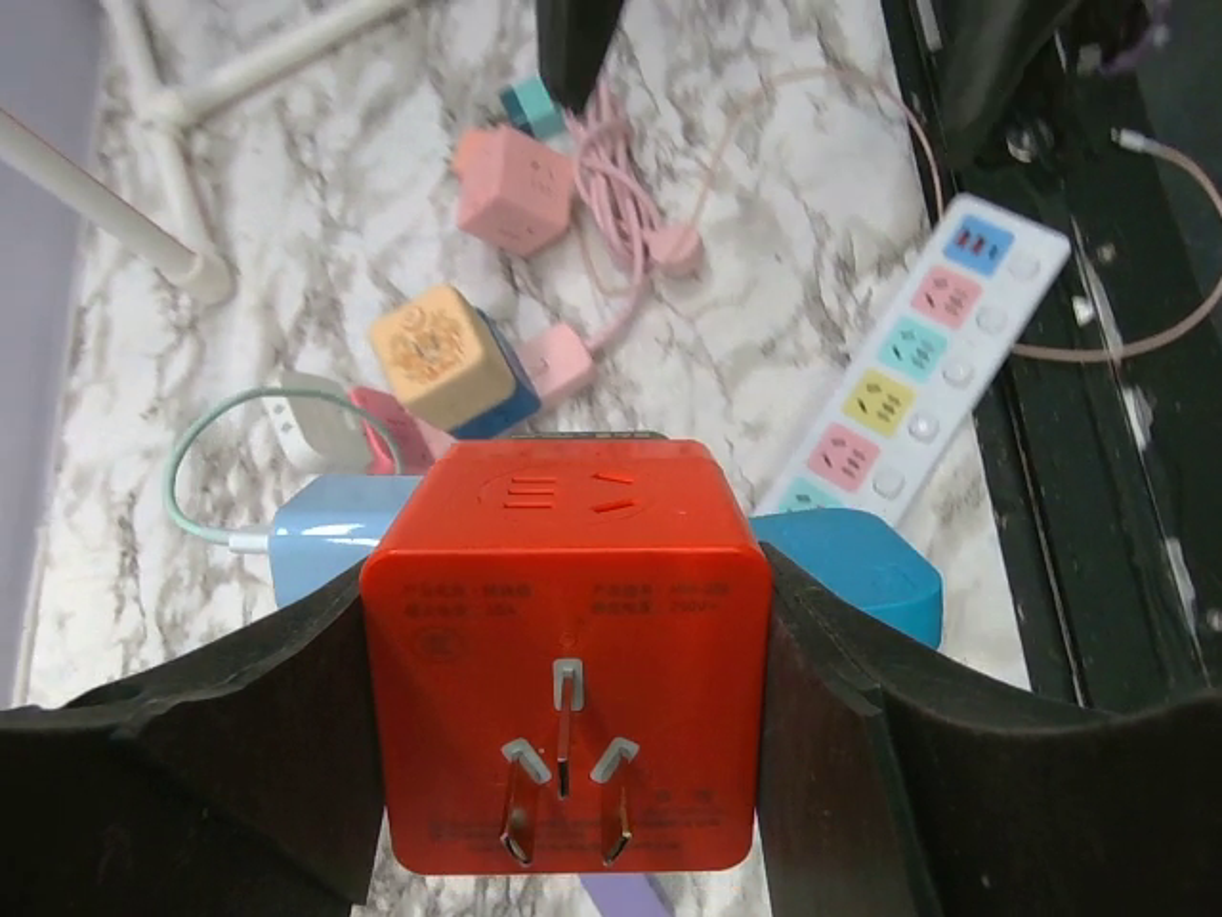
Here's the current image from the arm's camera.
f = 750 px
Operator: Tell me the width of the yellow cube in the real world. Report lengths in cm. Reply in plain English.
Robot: Best guess: 6.0 centimeters.
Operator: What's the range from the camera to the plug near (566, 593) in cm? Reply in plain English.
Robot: Somewhere near 11.0 centimeters.
